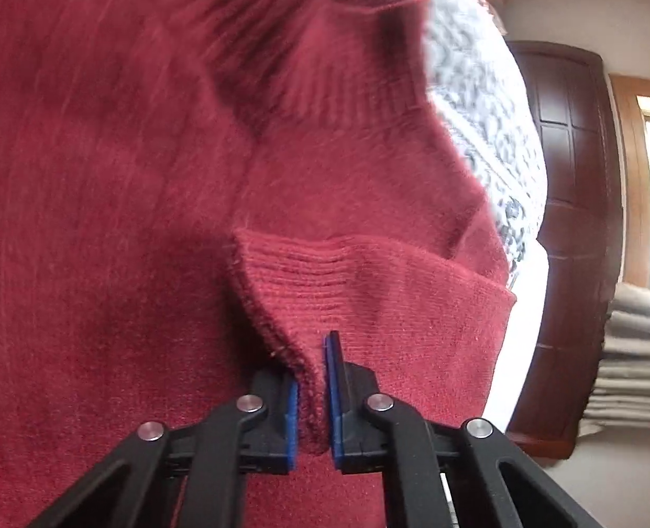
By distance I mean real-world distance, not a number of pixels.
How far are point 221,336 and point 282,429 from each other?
0.169ft

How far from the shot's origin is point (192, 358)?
4.30 inches

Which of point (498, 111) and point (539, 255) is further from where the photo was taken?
point (539, 255)

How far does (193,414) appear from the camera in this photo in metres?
0.109

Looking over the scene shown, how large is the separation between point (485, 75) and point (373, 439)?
9.19 inches

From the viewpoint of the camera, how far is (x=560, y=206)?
0.949 meters

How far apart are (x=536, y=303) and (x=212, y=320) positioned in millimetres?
722

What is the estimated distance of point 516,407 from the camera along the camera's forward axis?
0.993 m

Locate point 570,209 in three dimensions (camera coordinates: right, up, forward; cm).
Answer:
(92.1, 19.8, 93.2)

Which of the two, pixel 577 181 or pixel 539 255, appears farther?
pixel 577 181

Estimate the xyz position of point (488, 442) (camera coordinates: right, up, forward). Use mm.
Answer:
(41, -44, 63)

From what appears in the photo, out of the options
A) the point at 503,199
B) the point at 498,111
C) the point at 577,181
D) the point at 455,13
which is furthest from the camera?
the point at 577,181

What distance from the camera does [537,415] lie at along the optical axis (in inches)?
37.51

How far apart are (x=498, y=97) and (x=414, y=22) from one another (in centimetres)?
12.3

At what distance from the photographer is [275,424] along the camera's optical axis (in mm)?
77

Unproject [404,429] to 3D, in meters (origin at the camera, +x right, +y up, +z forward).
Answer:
(0.020, -0.040, 0.070)

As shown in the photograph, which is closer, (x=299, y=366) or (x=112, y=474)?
(x=112, y=474)

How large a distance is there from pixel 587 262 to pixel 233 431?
51.20 inches

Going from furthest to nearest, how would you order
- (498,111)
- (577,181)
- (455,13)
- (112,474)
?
1. (577,181)
2. (498,111)
3. (455,13)
4. (112,474)

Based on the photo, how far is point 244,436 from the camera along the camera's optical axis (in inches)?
2.79

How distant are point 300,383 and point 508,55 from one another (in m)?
0.300

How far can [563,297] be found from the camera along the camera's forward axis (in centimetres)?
93.7

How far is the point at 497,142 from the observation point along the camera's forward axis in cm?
22.0
